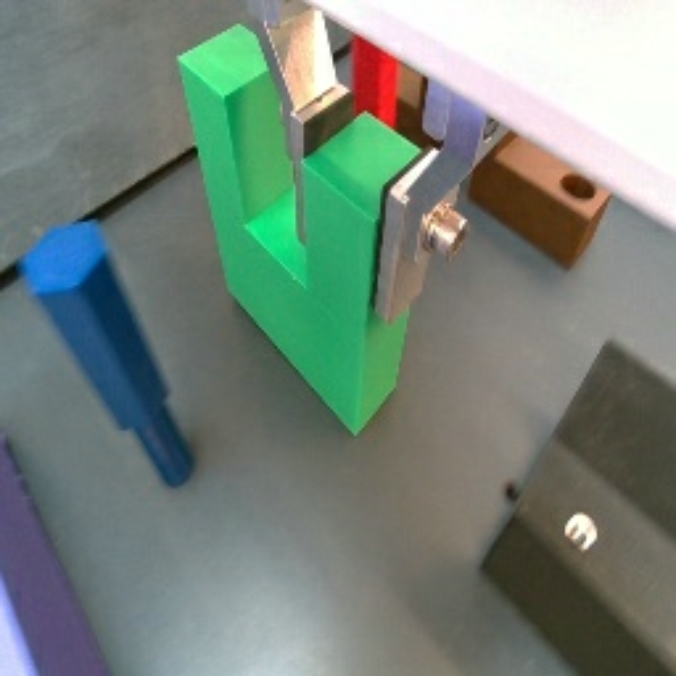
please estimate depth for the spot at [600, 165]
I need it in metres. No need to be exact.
~0.06 m
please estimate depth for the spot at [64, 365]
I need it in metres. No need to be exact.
~0.22 m
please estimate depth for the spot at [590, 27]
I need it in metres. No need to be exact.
~0.06 m
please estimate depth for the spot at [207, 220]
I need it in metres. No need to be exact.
~0.27 m
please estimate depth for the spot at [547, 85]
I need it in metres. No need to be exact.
~0.06 m
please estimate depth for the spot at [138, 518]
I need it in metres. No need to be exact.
~0.18 m
